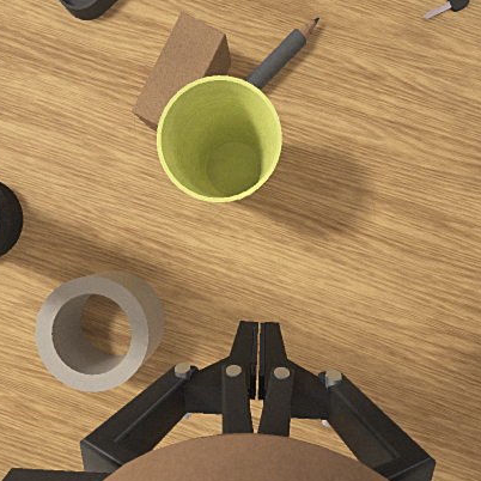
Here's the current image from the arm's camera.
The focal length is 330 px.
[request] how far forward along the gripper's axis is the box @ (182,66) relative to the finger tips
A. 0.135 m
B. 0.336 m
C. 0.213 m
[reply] C
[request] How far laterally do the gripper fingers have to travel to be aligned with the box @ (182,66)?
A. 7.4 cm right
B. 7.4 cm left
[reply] B
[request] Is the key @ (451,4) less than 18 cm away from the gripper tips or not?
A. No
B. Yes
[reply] A
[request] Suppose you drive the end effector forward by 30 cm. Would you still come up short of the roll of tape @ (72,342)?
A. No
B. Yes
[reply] A
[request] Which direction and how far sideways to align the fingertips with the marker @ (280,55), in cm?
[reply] 1.5 cm right
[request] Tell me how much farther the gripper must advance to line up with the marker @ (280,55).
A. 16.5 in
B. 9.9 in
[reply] B
